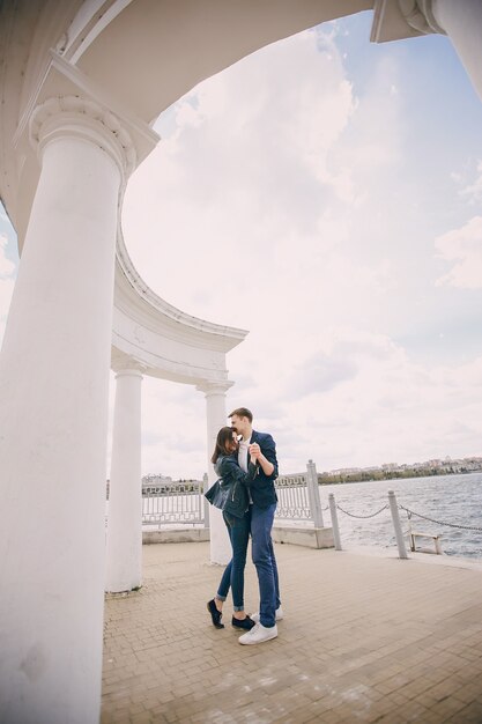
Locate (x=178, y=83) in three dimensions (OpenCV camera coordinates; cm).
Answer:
(-54, -241, 299)

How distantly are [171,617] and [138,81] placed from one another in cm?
609

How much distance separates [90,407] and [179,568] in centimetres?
736

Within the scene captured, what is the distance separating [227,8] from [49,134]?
170 cm

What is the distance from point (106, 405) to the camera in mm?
2223

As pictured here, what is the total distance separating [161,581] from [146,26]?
810 cm

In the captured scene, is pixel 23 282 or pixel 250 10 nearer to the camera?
pixel 23 282

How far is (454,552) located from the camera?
19516mm

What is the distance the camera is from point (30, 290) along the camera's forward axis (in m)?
2.10

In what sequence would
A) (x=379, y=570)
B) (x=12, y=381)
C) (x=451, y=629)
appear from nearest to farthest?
1. (x=12, y=381)
2. (x=451, y=629)
3. (x=379, y=570)

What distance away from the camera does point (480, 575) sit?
17.5 ft

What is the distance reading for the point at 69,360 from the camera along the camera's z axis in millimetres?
2020

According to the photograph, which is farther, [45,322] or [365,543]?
[365,543]

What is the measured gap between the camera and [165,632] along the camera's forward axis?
4156 mm

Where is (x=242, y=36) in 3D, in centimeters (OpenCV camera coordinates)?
(1, -271, 287)

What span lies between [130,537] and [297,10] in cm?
760

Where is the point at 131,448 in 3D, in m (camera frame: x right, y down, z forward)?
(-2.19, 1.72, 6.87)

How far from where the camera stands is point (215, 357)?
8.98m

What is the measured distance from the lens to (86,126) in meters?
2.62

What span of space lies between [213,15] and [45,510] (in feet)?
12.0

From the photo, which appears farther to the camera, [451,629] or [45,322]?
[451,629]

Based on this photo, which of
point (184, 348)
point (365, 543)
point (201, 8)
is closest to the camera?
point (201, 8)

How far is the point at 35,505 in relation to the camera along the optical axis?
68.2 inches
